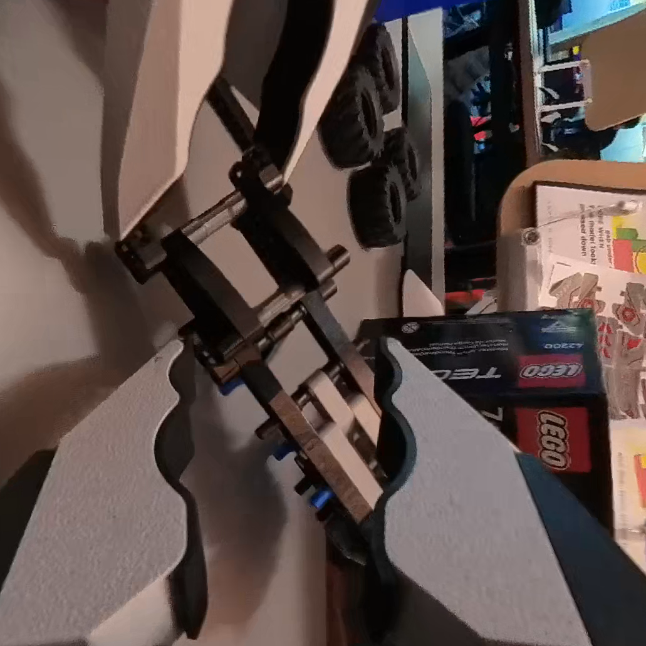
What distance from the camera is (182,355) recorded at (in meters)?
0.12

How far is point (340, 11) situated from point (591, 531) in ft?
0.50

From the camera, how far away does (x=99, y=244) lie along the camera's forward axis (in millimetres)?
155

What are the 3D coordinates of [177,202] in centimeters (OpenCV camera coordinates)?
(-5.6, -4.4, 19.3)

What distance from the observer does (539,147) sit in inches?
70.40

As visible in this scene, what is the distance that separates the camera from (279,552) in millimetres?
230

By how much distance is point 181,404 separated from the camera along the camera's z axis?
0.10m

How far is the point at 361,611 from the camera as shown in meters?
0.26

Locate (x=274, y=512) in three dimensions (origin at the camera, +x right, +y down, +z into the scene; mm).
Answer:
(-25, 92, 230)

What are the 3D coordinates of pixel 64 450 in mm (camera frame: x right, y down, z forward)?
(-47, 23, 85)

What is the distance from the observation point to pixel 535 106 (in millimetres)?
1782

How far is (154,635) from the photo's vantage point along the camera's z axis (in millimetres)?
63

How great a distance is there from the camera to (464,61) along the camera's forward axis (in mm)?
2537
